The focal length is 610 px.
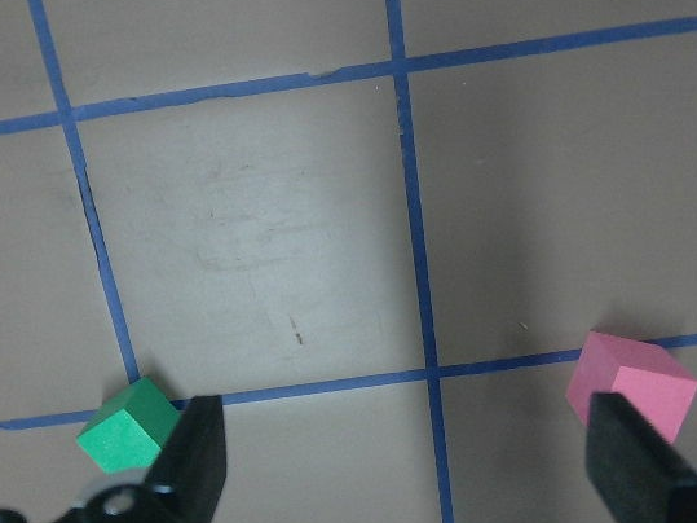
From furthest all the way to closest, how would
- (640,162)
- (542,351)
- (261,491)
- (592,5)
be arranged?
(261,491) > (542,351) > (640,162) > (592,5)

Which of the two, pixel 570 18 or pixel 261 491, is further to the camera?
pixel 261 491

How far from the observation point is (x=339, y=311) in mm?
472

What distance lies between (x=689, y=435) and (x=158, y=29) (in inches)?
20.49

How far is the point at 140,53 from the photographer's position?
419mm

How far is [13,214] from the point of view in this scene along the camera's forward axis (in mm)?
453

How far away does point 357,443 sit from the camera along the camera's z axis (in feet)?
1.66

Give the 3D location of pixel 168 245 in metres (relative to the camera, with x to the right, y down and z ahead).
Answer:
(-0.135, -0.012, 0.459)

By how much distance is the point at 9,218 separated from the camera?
0.45 meters

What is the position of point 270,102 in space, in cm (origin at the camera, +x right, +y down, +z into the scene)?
(-5.5, -11.2, 42.7)

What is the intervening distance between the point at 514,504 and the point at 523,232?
24.2 cm

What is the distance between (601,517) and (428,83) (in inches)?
15.66

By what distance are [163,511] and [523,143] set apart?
38.8cm

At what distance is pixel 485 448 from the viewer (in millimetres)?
505

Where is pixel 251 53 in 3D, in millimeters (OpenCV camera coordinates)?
(-67, -143, 418)

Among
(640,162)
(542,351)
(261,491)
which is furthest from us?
(261,491)

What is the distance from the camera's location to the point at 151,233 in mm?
456

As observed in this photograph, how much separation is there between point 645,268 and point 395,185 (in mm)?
203

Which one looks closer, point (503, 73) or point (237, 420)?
point (503, 73)

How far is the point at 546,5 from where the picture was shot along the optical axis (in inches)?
15.92

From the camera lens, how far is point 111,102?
42.9 cm

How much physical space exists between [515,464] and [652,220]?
8.98 inches
